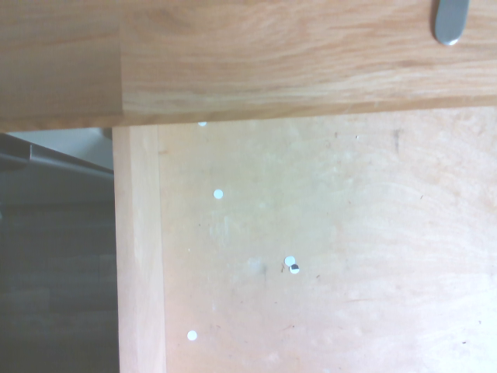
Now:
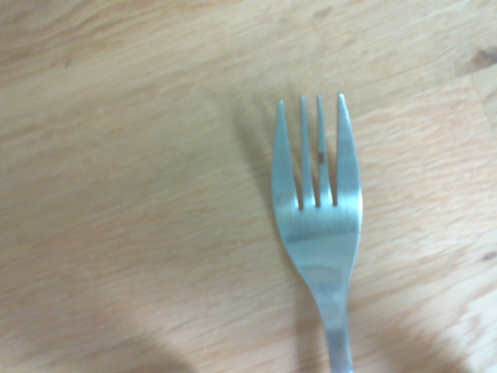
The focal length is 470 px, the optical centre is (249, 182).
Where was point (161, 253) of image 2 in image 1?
out of view
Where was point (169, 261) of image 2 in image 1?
out of view
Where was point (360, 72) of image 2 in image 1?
out of view
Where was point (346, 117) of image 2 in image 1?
out of view
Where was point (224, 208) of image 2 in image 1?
out of view
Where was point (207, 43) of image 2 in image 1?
out of view
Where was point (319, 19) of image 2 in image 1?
out of view
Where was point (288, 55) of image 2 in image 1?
out of view
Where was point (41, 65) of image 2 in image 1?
out of view
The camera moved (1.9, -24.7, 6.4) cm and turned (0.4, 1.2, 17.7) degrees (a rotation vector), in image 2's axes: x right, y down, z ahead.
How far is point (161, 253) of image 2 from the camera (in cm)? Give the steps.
Same point in image 1: out of view, so can't triangulate
Estimated depth ≈ 15.4 cm
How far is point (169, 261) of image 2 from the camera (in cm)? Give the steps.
Same point in image 1: out of view, so can't triangulate
Estimated depth ≈ 15.4 cm
